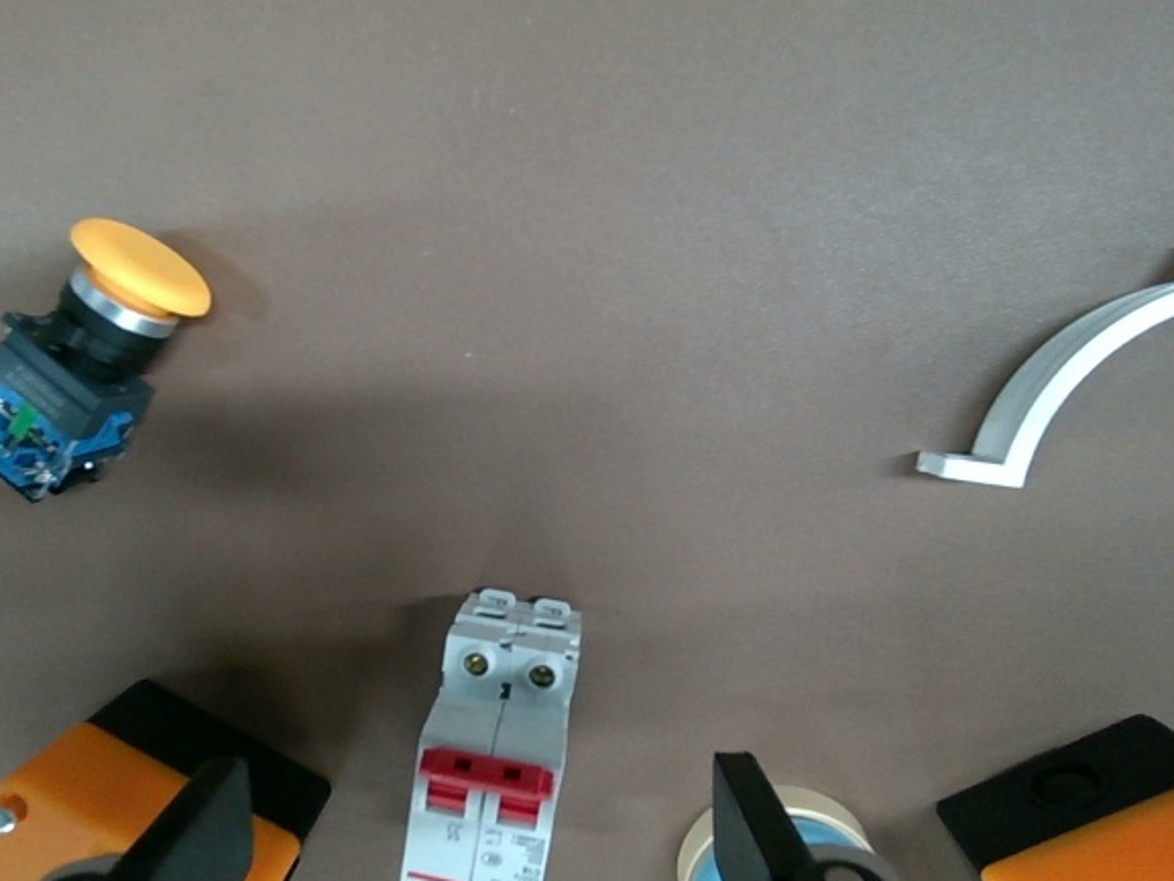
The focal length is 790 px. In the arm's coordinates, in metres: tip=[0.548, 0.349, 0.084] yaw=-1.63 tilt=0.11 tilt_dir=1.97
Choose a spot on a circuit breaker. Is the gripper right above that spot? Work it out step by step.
Circuit breaker: pixel (495, 747)
Going straight down, the gripper lands at: (509, 679)
Gap right in the picture: about -0.001 m
Gap up in the picture: about -0.008 m
Picture right, in the arm's axes = (cos(yaw), sin(yaw)) = (cos(-1.63), sin(-1.63)) = (-0.059, -0.998)
Picture up, in the arm's axes = (-sin(yaw), cos(yaw)) = (0.998, -0.059)
Move = gap right * picture right + gap up * picture up = -0.001 * (-0.059, -0.998) + (-0.008) * (0.998, -0.059) = (-0.008, 0.001) m
Target = tip + move = (0.548, 0.349) + (-0.008, 0.001) = (0.540, 0.350) m
Distance to move = sqrt((-0.008)^2 + 0.001^2) = 0.008 m
Lined up (within 0.02 m)? 0.008 < 0.02, so yes
